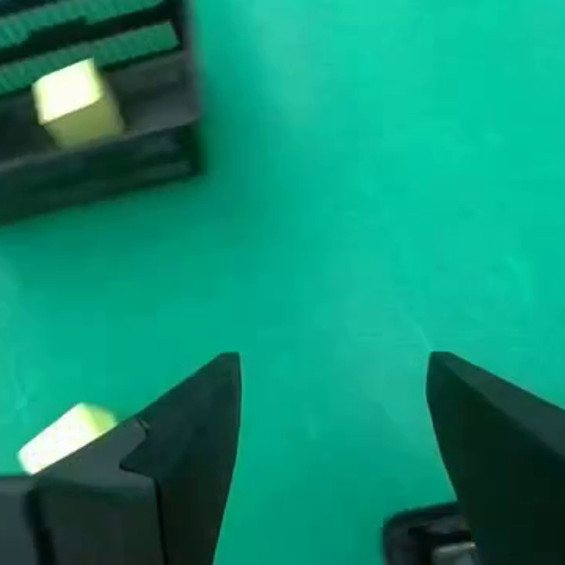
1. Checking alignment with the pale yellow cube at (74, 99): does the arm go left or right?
Left.
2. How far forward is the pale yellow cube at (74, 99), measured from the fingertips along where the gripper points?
16.8 cm.
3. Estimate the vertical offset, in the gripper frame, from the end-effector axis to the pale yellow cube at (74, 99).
5.4 cm up.
